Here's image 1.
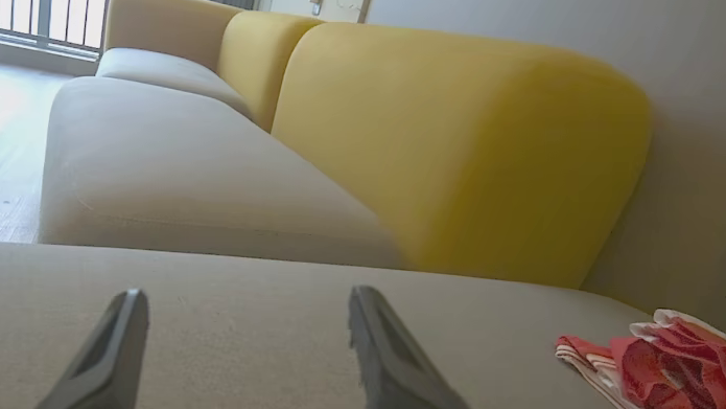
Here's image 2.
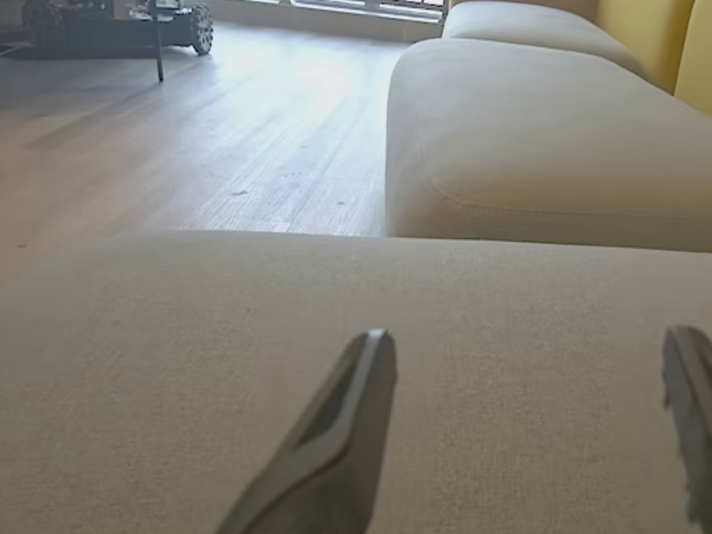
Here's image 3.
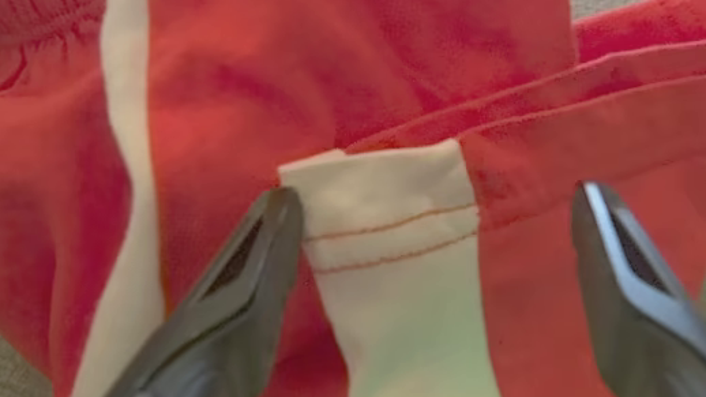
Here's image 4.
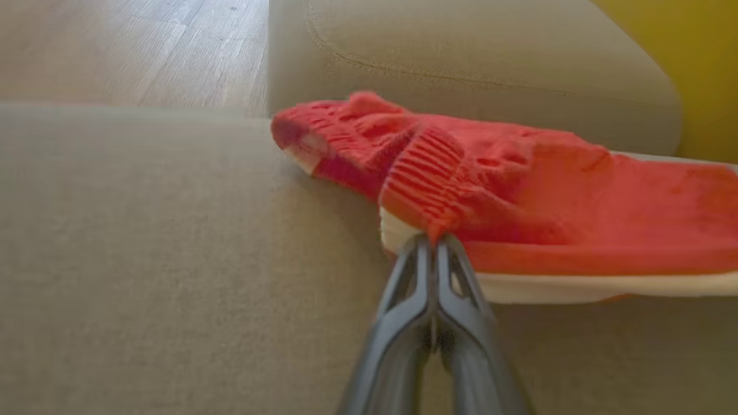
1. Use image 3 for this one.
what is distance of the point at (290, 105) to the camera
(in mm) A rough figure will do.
Around 111 mm
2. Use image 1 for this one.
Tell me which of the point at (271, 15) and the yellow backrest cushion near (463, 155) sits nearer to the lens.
The yellow backrest cushion near (463, 155)
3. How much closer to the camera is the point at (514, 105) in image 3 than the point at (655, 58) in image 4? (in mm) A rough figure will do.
517 mm
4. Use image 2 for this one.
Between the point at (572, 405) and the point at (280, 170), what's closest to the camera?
The point at (572, 405)
